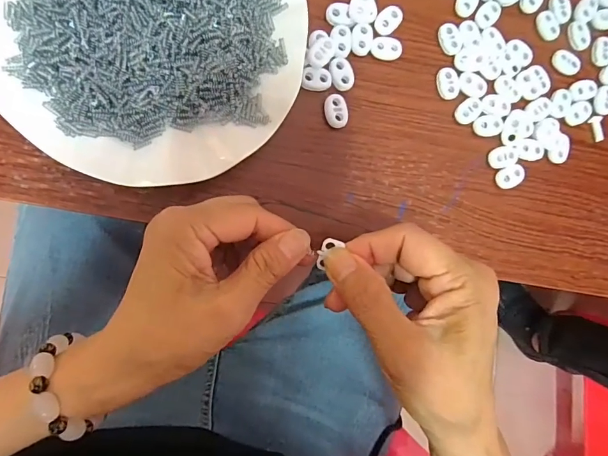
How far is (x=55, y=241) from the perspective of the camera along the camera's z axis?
361 millimetres

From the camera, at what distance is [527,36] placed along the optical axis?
0.322 meters

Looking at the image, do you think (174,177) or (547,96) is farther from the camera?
(547,96)

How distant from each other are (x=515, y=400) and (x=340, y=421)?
71.4cm

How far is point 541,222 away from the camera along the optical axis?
31.8cm

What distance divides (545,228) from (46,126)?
0.348 meters

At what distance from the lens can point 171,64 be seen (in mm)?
242

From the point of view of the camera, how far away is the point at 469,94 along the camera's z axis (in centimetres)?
30.4

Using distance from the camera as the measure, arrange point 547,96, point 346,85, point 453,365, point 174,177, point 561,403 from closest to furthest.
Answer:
point 453,365 → point 174,177 → point 346,85 → point 547,96 → point 561,403

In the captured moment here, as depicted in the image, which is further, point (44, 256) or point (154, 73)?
point (44, 256)

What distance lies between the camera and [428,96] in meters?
0.302

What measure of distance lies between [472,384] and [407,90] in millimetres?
203

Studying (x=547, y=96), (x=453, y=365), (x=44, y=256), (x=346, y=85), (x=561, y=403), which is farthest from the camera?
(x=561, y=403)

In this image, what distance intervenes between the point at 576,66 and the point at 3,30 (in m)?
0.393

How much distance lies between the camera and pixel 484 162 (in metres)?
0.310

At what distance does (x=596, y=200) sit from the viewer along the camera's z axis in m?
0.333

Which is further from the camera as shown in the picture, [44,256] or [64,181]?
[44,256]

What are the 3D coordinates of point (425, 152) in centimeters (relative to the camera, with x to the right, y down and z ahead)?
(8.8, -5.5, 30.0)

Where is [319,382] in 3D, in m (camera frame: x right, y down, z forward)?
(0.015, 0.151, 0.396)

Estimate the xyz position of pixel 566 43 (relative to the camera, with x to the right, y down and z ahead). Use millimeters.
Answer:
(204, -144, 328)

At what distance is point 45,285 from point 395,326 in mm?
317

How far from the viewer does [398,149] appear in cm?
29.6

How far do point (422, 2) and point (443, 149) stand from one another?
0.356ft
